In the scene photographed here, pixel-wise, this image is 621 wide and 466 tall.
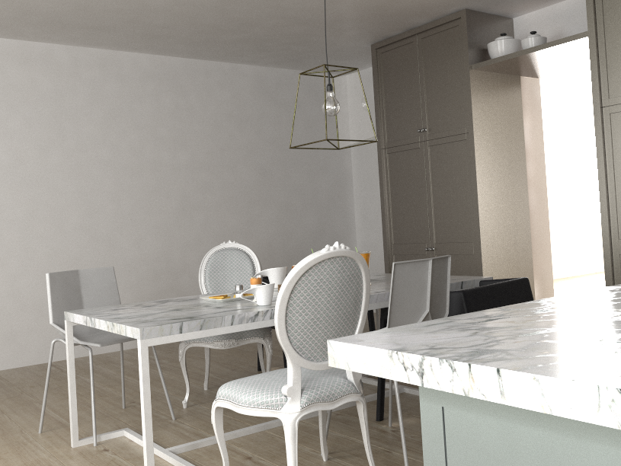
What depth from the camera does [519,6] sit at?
15.6 ft

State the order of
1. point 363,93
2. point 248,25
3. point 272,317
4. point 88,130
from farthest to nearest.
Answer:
point 88,130
point 248,25
point 363,93
point 272,317

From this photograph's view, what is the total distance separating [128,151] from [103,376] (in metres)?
1.88

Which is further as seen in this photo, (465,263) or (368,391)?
(465,263)

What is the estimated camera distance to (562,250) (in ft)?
28.7

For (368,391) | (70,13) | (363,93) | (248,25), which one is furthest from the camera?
(248,25)

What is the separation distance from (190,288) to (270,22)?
7.49 feet

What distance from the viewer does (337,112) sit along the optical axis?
3227mm

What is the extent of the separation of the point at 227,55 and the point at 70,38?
1.28m

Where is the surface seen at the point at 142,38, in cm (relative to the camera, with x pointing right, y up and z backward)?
(-126, 147, -511)

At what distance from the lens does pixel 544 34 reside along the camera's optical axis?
191 inches

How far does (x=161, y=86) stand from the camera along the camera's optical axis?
5.61 m

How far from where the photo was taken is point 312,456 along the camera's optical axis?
263 centimetres

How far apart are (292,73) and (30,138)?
2460 millimetres

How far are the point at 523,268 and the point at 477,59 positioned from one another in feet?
5.21

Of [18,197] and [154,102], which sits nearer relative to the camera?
[18,197]

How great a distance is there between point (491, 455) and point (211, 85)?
539 centimetres

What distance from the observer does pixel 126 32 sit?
493 centimetres

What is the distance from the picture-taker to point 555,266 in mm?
8658

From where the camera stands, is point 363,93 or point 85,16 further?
point 85,16

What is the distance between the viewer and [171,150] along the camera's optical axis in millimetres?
5655

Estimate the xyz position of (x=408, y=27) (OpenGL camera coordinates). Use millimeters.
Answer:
(763, 1593, -5167)

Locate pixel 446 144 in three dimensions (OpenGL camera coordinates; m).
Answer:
(1.02, 0.67, -5.01)
